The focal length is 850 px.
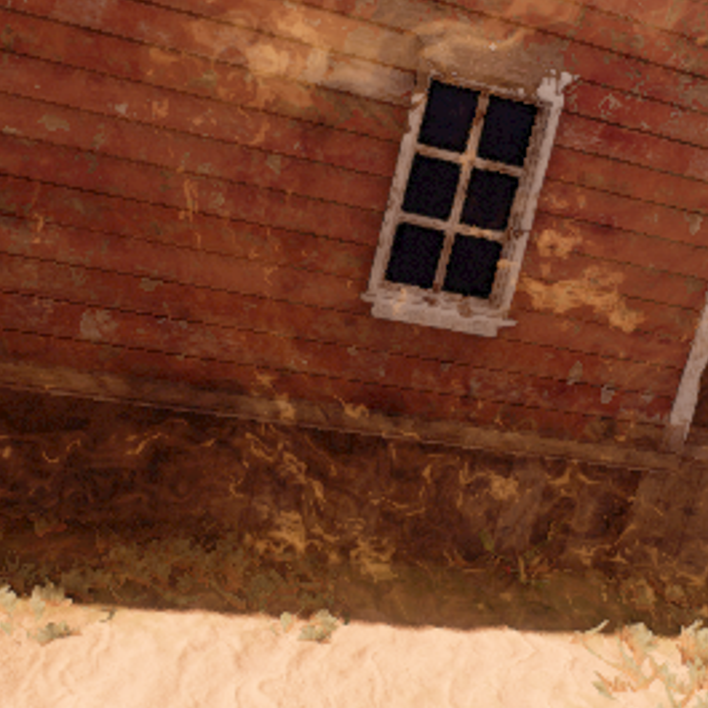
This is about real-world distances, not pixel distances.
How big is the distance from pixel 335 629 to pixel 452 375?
5.51 feet

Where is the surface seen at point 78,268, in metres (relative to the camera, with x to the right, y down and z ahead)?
(-1.54, -0.51, 4.90)

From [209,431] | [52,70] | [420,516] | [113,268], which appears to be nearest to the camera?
[52,70]

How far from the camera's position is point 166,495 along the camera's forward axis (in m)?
5.55

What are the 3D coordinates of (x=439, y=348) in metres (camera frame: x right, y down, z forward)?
(0.56, -0.06, 5.47)

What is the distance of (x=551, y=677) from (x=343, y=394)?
2008 millimetres

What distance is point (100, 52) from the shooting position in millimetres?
4553

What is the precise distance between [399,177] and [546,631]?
9.63 feet

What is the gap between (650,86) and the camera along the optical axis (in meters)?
5.19

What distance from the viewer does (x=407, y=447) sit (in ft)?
18.9

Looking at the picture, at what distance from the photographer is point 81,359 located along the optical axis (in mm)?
5060

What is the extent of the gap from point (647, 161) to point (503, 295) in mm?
1287

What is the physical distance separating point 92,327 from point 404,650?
254cm

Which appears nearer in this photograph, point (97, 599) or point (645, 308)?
point (97, 599)

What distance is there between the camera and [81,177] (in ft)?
15.5

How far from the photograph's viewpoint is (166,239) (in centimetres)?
493

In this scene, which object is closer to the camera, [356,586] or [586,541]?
[356,586]

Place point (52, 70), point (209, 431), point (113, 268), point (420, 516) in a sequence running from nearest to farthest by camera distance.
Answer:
point (52, 70), point (113, 268), point (209, 431), point (420, 516)

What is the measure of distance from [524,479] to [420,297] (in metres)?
1.62

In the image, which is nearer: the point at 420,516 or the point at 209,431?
the point at 209,431

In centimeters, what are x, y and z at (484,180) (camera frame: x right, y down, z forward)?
(156, -207, 984)

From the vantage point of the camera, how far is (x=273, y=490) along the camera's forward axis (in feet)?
18.6

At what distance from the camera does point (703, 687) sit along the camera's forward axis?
5.17m
